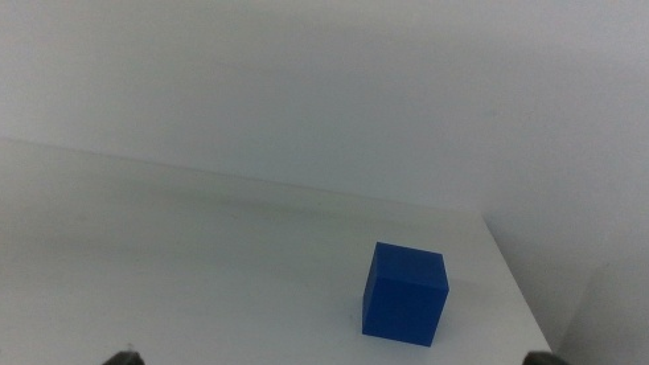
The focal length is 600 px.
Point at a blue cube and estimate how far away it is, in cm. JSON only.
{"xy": [406, 294], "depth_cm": 40.1}
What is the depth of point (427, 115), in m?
0.609
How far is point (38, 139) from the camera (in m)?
0.634
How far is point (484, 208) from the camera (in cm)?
65.7
